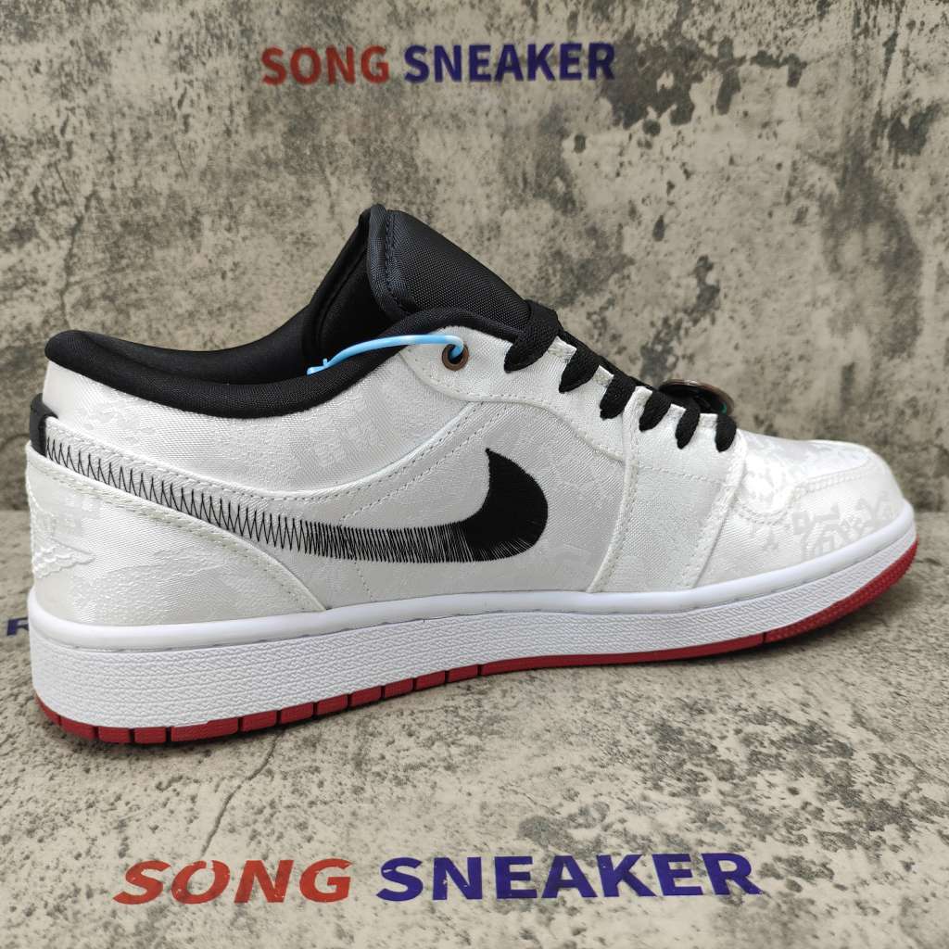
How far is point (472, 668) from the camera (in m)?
0.284
